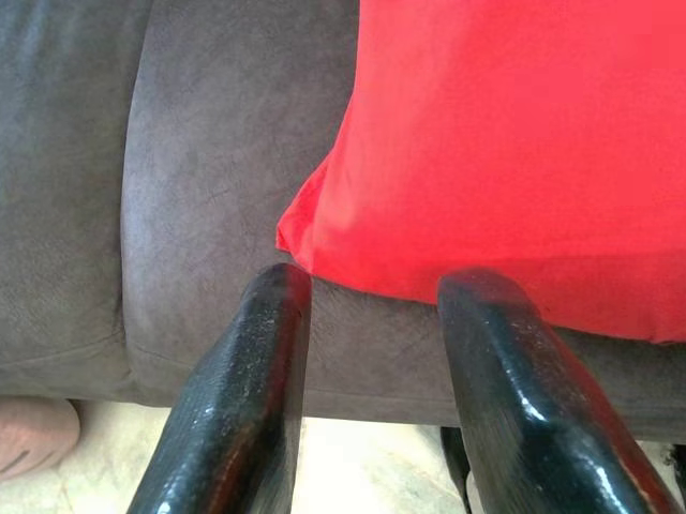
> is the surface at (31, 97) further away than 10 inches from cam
yes
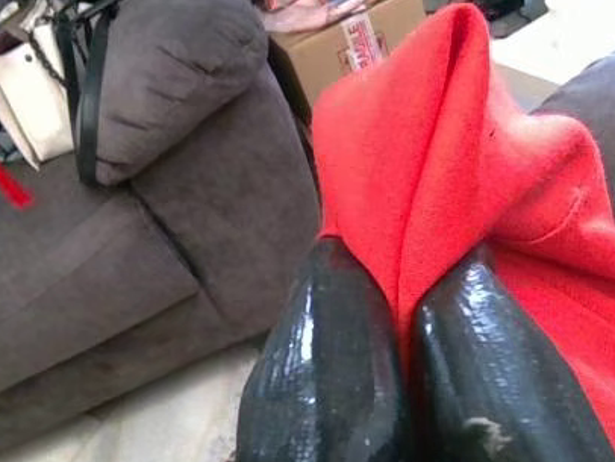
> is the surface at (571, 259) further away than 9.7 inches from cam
no
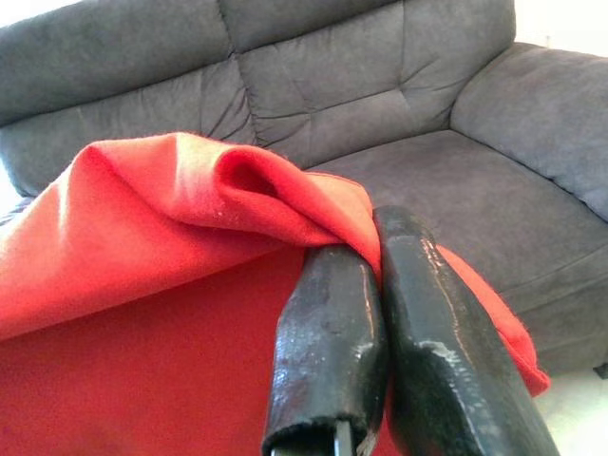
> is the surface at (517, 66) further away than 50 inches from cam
no
